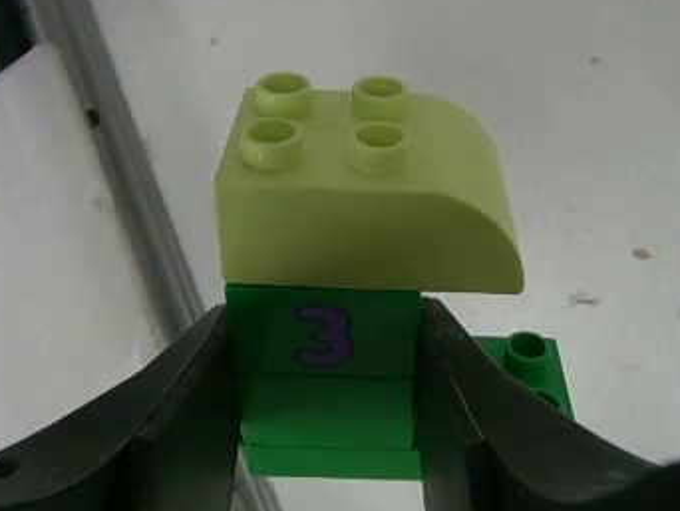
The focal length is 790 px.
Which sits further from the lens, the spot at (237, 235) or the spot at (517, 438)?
Ranking the spot at (517, 438) and the spot at (237, 235) by depth, the farther comes out as the spot at (237, 235).
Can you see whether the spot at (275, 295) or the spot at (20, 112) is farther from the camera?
Out of the spot at (275, 295) and the spot at (20, 112), the one further from the camera is the spot at (20, 112).
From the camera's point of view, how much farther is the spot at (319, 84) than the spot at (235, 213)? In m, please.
The spot at (319, 84) sits deeper in the scene than the spot at (235, 213), by 0.211 m.
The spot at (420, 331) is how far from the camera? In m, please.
The spot at (420, 331) has a depth from the camera of 0.128 m.
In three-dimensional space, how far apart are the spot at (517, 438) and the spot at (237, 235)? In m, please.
The spot at (517, 438) and the spot at (237, 235) sit about 0.055 m from each other.
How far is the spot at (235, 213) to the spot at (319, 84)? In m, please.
Straight-line distance, the spot at (235, 213) to the spot at (319, 84): 0.221 m.
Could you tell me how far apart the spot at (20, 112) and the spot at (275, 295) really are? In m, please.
Between the spot at (20, 112) and the spot at (275, 295), the distance is 0.350 m.
